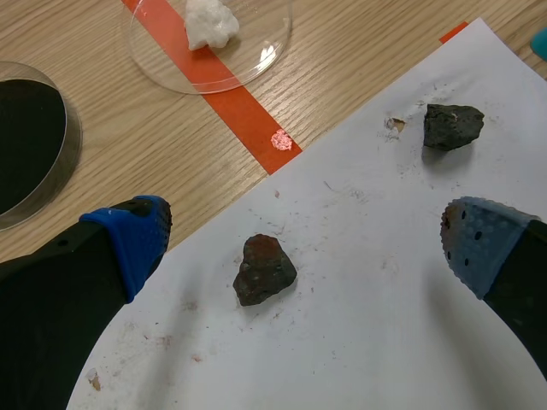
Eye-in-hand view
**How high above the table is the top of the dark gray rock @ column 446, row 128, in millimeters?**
18

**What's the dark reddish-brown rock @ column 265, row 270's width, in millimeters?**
23

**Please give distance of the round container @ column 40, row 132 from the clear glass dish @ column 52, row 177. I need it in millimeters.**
27

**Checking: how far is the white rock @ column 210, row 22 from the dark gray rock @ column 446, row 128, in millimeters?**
124

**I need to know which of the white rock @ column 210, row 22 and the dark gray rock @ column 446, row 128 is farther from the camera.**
white rock

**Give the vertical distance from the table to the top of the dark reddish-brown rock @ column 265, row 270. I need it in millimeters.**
19

